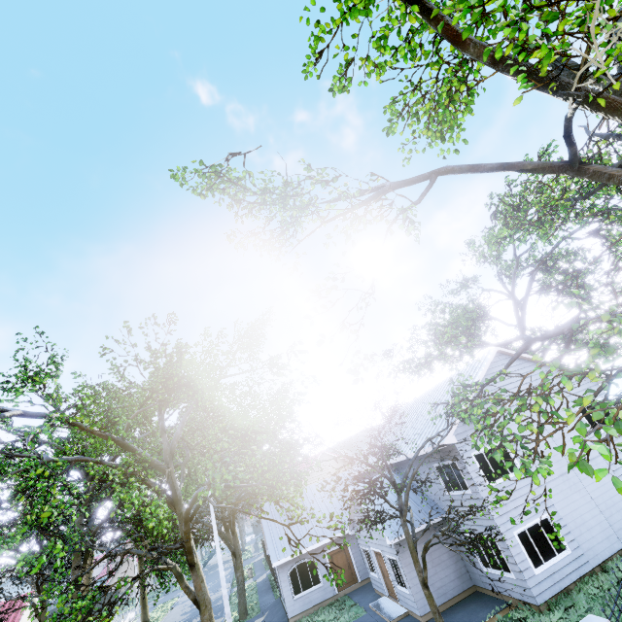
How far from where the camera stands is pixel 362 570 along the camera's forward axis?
67.3 ft

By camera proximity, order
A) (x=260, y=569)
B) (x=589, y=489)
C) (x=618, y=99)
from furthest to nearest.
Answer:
1. (x=260, y=569)
2. (x=589, y=489)
3. (x=618, y=99)

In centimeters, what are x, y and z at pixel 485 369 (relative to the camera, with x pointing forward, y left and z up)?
(1585, -889, -300)

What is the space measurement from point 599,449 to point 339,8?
334 inches

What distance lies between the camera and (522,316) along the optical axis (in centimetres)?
3238

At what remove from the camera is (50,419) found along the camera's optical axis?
24.2ft

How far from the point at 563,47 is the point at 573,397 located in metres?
17.4

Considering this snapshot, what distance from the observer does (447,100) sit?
7.31 metres

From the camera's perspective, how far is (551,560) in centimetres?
1206

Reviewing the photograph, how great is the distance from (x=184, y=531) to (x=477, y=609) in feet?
40.6

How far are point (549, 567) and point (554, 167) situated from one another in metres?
14.5

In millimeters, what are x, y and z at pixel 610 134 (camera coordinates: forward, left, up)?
(7566, -7294, 4292)

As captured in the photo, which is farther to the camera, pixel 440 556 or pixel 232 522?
pixel 232 522

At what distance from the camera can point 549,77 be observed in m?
5.58

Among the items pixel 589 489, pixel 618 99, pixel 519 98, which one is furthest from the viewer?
pixel 589 489

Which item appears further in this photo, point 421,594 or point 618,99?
point 421,594

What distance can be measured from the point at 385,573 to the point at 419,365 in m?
13.2

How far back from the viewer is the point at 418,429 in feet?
59.0

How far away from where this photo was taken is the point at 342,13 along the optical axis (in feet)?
20.1

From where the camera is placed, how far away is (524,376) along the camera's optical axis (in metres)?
7.84

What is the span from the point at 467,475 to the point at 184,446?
12.7 m

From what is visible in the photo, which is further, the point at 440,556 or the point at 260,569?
the point at 260,569

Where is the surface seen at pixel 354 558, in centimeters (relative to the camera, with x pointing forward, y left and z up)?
(2078, -289, -1653)
